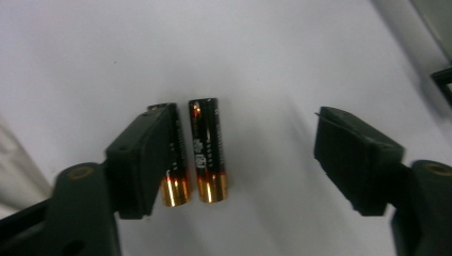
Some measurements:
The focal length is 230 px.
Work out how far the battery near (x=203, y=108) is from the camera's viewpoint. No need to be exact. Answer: approximately 11 centimetres
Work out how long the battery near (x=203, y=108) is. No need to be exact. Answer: approximately 5 centimetres
